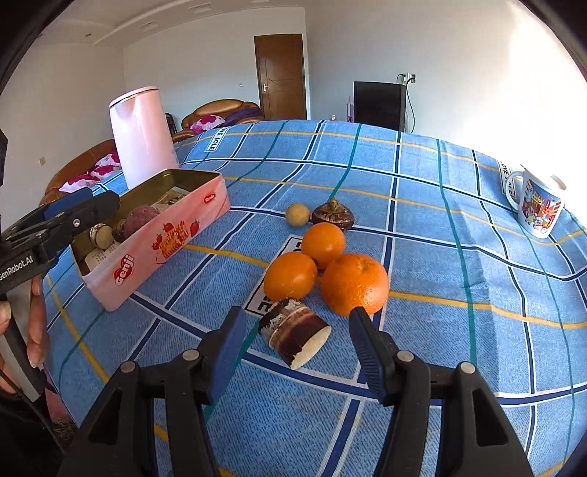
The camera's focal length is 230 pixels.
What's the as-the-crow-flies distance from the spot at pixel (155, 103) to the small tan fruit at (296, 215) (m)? 0.408 m
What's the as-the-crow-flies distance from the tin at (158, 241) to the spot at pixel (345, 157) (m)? 0.311 m
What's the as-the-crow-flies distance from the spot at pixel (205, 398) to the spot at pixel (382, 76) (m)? 2.230 m
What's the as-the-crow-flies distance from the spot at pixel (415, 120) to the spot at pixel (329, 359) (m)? 1.745 m
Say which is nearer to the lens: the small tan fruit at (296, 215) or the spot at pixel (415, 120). the small tan fruit at (296, 215)
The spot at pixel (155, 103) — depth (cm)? 32.0 cm
